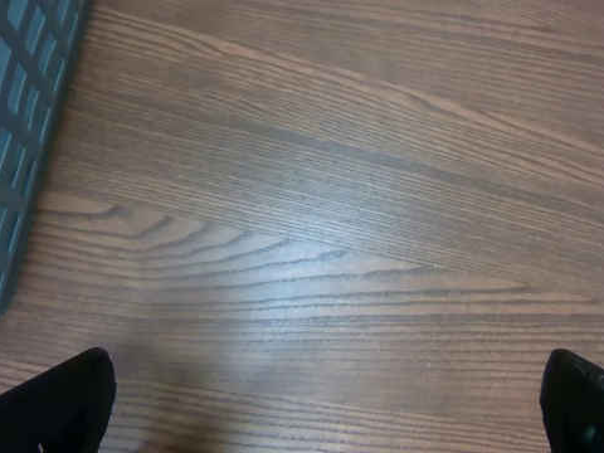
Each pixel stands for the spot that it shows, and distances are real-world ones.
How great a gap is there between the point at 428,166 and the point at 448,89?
8.4 cm

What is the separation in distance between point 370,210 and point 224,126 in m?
0.141

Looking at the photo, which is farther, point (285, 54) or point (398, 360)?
point (285, 54)

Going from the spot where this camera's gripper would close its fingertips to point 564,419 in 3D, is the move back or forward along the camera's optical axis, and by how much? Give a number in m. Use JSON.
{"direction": "back", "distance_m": 0.018}

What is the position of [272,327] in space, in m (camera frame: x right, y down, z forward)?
(-0.022, 0.078, 0.317)

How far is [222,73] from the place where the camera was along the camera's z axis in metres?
0.350

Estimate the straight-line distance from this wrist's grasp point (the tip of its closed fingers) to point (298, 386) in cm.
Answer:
23.5

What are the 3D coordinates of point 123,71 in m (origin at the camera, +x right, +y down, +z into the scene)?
(-0.144, -0.126, 0.336)

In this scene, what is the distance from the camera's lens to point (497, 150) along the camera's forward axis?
383 millimetres

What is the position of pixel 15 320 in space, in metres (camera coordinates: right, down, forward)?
(-0.198, 0.065, 0.290)

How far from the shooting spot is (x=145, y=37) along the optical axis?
1.132ft

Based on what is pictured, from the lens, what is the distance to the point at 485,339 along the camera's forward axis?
1.130ft

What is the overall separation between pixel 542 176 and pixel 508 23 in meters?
0.168

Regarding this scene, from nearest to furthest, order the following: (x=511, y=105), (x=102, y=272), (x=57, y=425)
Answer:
1. (x=57, y=425)
2. (x=102, y=272)
3. (x=511, y=105)

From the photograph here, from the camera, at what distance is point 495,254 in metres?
0.361

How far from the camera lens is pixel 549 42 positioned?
0.420 meters

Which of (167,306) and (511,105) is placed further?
(511,105)

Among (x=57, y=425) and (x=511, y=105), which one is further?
(x=511, y=105)

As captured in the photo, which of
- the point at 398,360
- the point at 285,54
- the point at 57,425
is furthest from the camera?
the point at 285,54

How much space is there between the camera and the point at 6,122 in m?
0.233

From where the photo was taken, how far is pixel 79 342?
294mm

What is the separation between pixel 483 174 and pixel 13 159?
365 millimetres

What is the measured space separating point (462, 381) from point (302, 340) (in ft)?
0.461

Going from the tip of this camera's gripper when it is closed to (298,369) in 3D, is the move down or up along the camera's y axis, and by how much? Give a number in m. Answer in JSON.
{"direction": "down", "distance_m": 0.076}

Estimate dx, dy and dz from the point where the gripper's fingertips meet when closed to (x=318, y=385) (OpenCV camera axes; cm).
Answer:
(1.0, 8.9, 22.0)

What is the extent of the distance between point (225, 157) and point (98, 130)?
9.9 centimetres

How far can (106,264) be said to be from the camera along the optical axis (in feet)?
1.005
